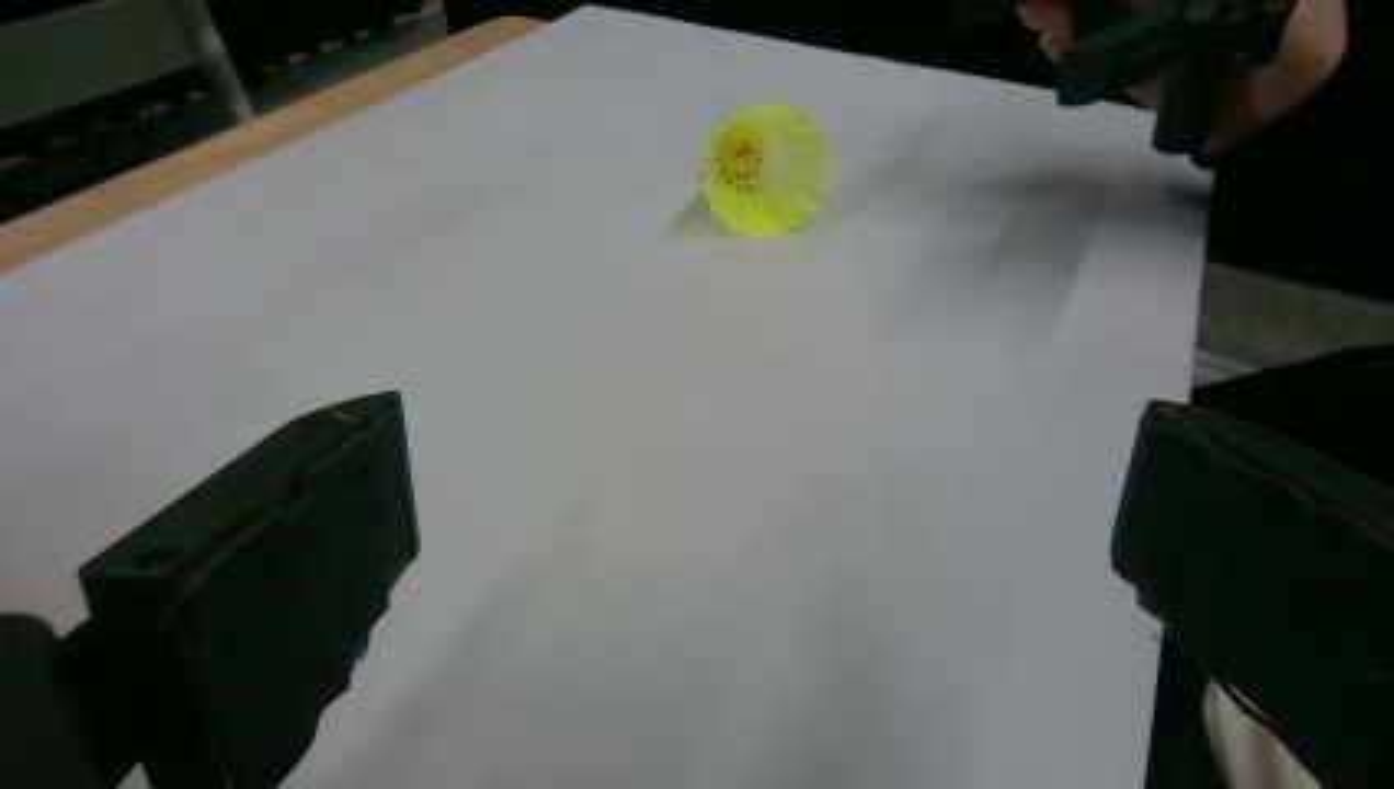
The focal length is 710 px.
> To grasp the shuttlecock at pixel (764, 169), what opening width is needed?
About 6.3 cm
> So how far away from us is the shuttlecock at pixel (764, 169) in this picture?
About 35.6 cm
